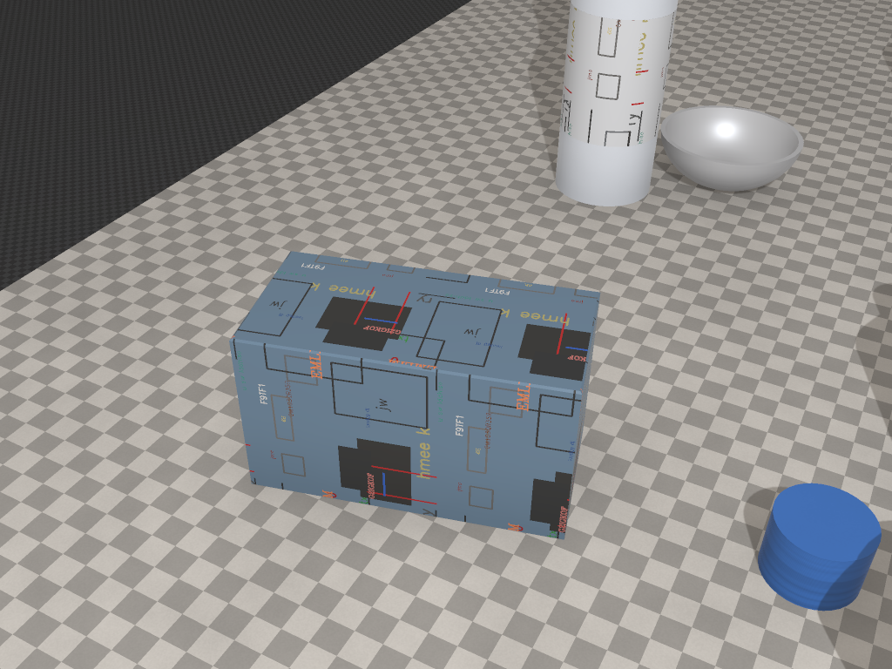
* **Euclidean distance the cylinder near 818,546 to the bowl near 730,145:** 36.8 cm
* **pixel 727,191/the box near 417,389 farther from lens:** Pixel 727,191
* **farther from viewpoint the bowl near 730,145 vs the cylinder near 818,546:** The bowl
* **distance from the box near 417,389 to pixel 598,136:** 27.7 cm
